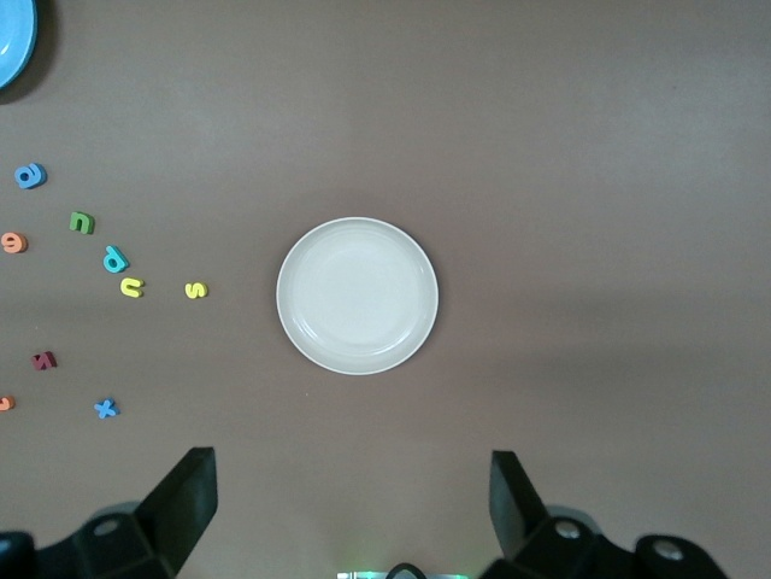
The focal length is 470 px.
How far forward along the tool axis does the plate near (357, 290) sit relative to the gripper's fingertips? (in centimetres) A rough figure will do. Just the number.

43

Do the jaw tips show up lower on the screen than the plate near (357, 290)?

yes

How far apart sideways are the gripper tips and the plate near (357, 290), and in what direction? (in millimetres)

25 left

